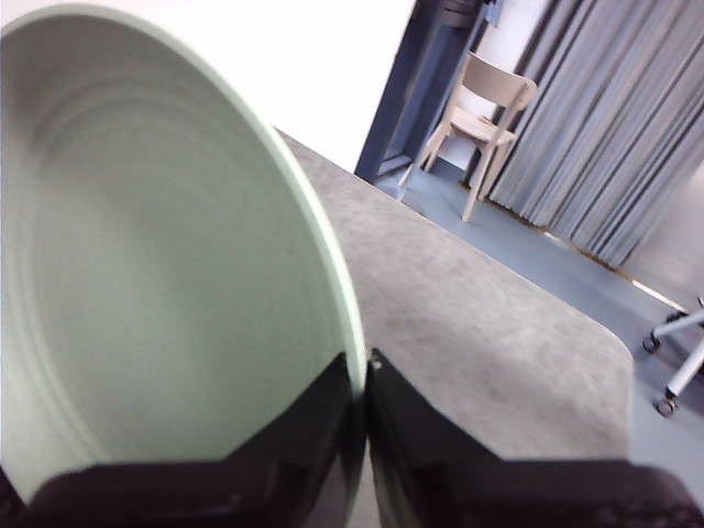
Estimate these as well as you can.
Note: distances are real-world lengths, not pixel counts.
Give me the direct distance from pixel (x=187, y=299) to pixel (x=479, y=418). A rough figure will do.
0.41 m or so.
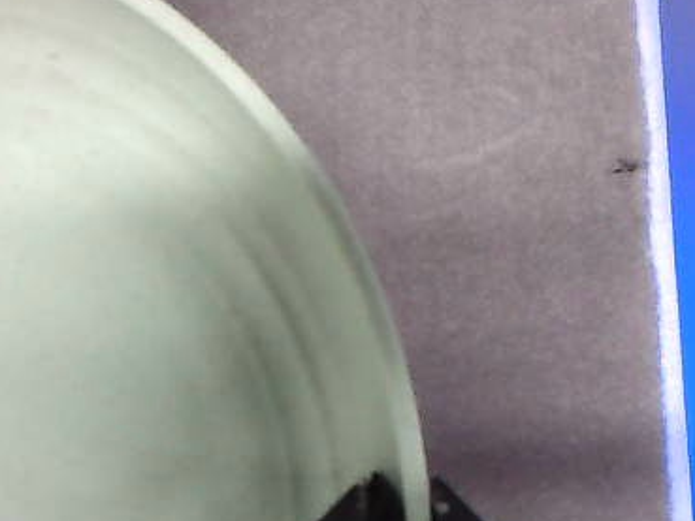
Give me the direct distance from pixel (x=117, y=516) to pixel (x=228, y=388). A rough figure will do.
0.03 m or so.
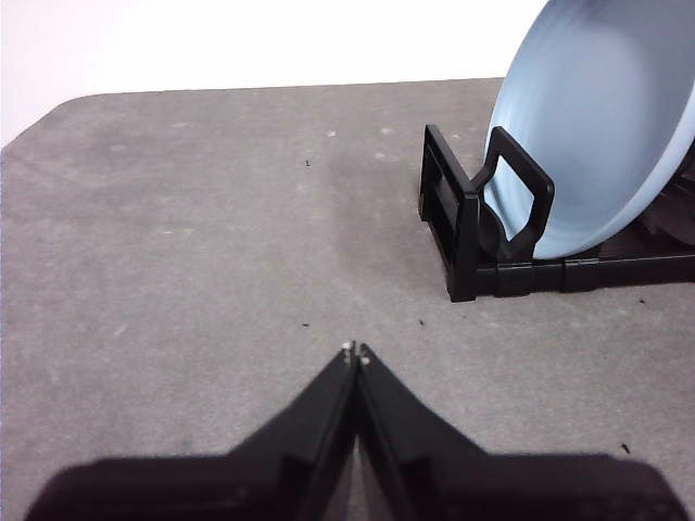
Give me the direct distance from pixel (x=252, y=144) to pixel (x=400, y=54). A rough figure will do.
0.31 m or so.
